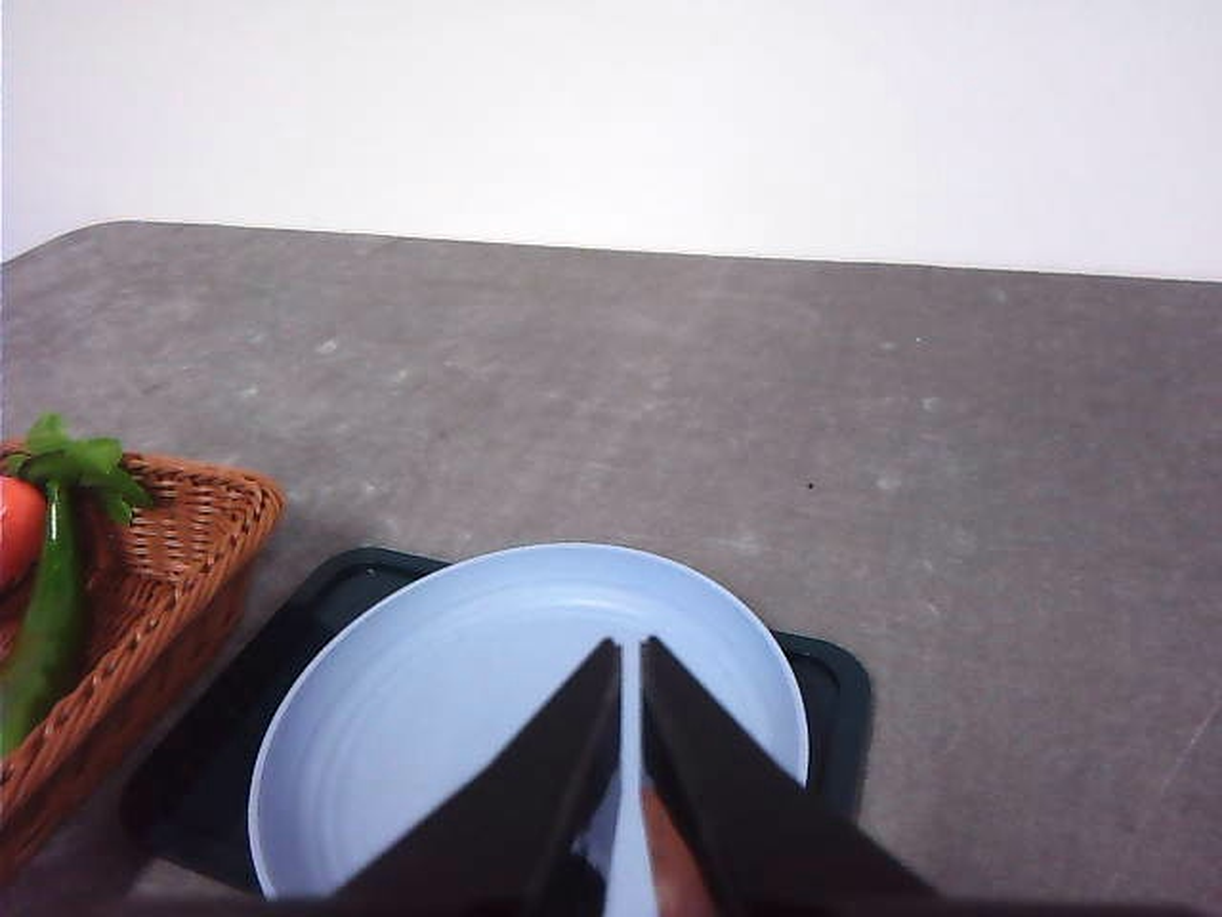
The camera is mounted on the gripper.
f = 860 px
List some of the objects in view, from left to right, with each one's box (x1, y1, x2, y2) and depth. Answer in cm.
- brown wicker basket: [0, 453, 283, 885], 42.3 cm
- red tomato: [0, 476, 46, 590], 40.1 cm
- black tray: [122, 548, 871, 892], 33.5 cm
- light blue plate: [248, 544, 808, 917], 36.1 cm

